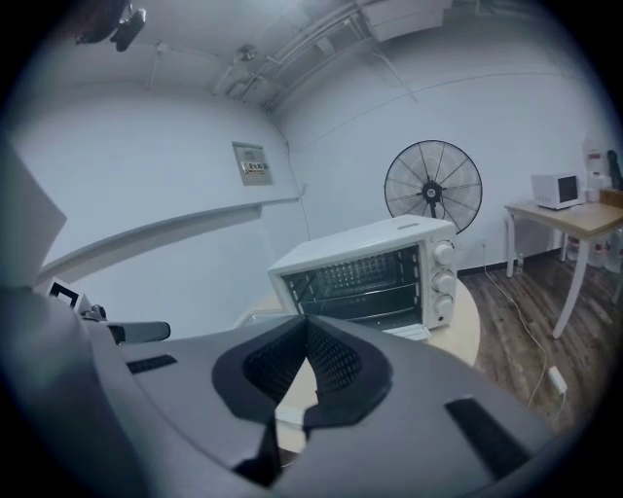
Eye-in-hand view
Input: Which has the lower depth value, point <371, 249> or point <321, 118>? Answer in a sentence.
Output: Point <371, 249> is nearer.
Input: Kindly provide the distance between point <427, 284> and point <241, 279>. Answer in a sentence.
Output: It comes to 4.9 feet.
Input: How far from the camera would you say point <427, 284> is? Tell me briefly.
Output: 0.8 feet from the camera.
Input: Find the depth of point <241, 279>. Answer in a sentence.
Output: I'd estimate 4.6 feet.
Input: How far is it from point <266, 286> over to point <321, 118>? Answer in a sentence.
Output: They're about 7.4 feet apart.
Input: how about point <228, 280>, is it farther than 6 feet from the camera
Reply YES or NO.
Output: NO.
